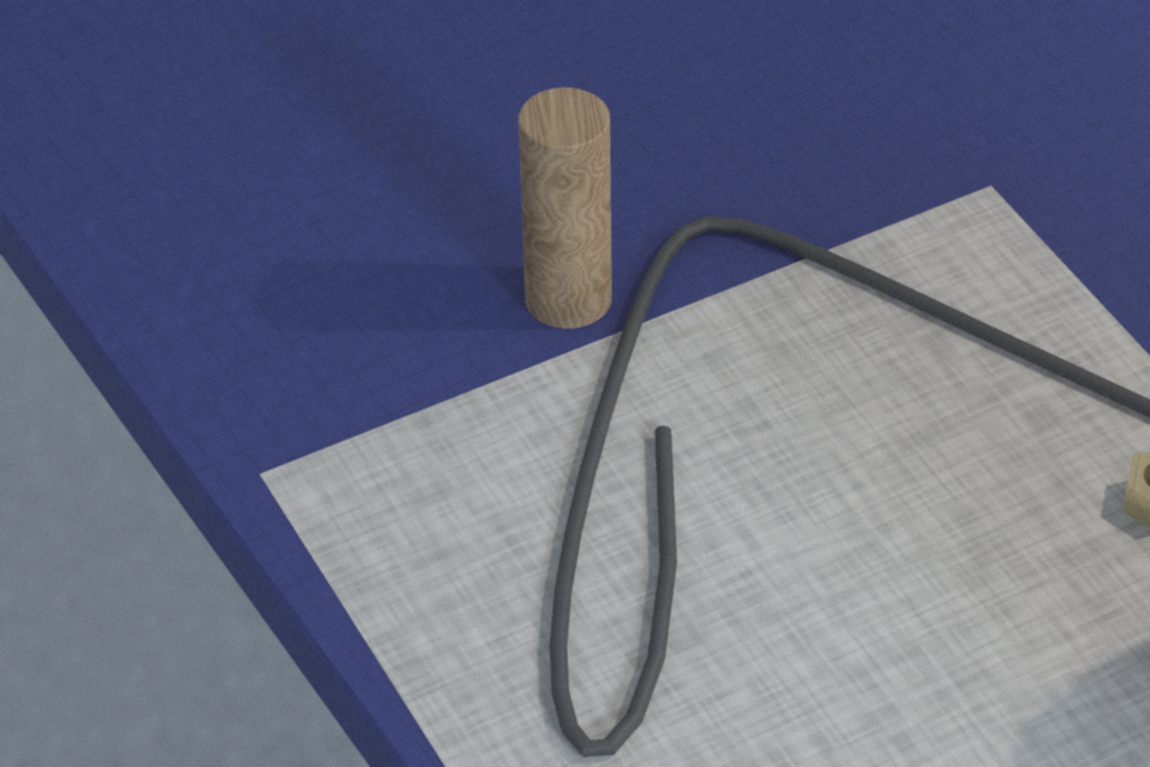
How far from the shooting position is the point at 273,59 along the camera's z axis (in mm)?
1276

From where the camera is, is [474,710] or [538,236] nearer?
[474,710]

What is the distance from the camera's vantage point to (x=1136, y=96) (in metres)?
1.25

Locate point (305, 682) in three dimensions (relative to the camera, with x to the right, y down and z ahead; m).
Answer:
(-0.179, 0.199, 2.111)

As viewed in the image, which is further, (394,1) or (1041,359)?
(394,1)

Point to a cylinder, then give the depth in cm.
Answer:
[566, 207], 112.4 cm

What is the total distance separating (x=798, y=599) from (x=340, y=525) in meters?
0.16

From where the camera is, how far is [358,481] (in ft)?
3.67

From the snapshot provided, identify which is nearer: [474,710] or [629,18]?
[474,710]

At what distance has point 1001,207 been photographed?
121.0 cm

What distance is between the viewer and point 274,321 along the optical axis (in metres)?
1.17

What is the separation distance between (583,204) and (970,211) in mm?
169

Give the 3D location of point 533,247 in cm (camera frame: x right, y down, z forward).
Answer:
(-1.5, -4.9, 114.6)

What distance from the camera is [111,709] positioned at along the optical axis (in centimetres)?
209.8

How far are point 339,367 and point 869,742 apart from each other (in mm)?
251

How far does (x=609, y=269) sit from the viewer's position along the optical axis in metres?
1.16

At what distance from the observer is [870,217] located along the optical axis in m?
1.21

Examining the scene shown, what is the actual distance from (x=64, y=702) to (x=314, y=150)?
94.6 centimetres
